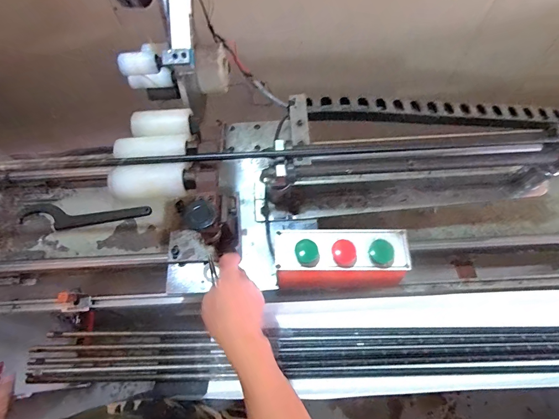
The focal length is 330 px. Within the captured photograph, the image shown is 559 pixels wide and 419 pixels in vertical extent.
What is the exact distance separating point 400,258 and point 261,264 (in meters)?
0.252

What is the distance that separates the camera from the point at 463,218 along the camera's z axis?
0.752m

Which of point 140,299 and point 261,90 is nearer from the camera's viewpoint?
point 140,299

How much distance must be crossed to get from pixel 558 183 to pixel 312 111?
0.601 metres

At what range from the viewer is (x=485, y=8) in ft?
3.474

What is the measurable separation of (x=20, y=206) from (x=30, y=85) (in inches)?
22.26

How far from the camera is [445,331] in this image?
562mm

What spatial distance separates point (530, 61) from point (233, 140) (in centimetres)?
115.4

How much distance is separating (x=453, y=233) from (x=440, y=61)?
0.805m

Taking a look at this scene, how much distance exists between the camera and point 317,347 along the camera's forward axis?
0.562 metres

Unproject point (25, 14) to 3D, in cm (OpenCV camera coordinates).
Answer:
(-70.5, -54.3, 90.4)

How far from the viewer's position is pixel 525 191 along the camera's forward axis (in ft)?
2.210

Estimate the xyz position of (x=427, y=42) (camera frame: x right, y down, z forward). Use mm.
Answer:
(527, -596, 1181)

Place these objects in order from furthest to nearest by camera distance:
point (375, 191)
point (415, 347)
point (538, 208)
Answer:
point (538, 208)
point (375, 191)
point (415, 347)

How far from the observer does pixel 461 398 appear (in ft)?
3.904

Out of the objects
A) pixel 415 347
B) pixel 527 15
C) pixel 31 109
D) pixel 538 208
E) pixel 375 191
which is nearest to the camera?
pixel 415 347

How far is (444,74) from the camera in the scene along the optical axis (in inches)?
49.63

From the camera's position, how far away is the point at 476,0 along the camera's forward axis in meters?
1.049

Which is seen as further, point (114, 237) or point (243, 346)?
point (114, 237)

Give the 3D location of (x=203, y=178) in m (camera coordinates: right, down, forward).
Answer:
(-0.128, -0.053, 0.552)

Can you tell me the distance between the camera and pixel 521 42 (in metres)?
1.147

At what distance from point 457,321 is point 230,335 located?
15.86 inches

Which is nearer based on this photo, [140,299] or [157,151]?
[157,151]
